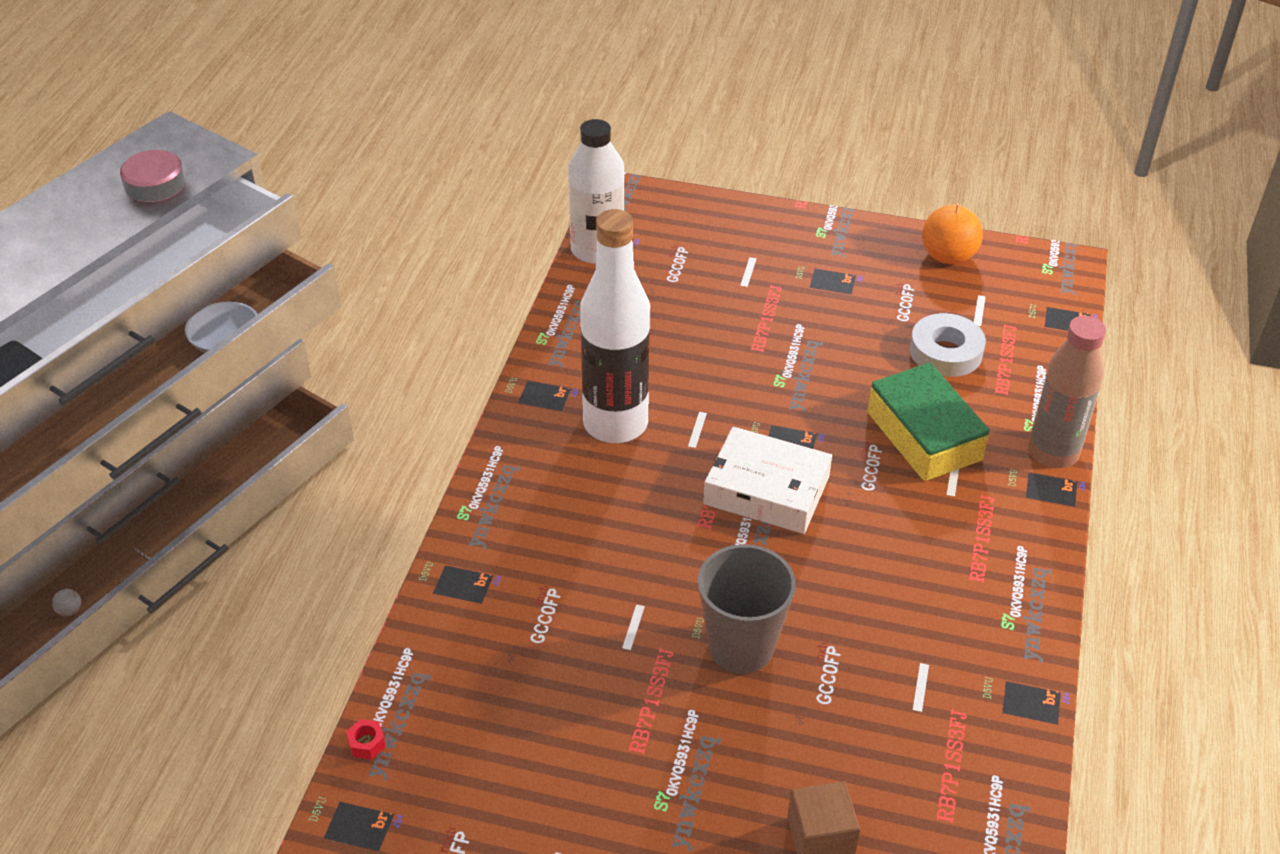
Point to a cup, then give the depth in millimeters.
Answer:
(744, 594), 1258 millimeters

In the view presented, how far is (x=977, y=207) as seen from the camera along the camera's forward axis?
3.033 m

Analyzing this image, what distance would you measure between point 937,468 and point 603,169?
441mm

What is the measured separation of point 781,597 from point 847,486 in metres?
0.192

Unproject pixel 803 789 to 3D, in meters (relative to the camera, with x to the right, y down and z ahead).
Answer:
(0.118, 0.261, 1.123)

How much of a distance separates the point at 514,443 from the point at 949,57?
7.528 feet

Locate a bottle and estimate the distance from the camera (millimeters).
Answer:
(615, 337), 1332 millimeters

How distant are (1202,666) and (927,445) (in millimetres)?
1109

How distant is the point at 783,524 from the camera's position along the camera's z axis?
53.09 inches

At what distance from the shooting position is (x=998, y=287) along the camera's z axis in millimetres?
1583

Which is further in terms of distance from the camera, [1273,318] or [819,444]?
[1273,318]

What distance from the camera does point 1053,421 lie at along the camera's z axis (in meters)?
1.370

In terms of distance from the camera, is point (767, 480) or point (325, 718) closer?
point (767, 480)

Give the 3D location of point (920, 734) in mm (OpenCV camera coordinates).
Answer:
(216, 237, 1204)

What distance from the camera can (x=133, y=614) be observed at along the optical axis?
2.270m

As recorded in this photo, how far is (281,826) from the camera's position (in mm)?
2069

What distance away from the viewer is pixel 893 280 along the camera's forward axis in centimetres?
158.9

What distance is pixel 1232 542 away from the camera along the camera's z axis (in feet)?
7.980
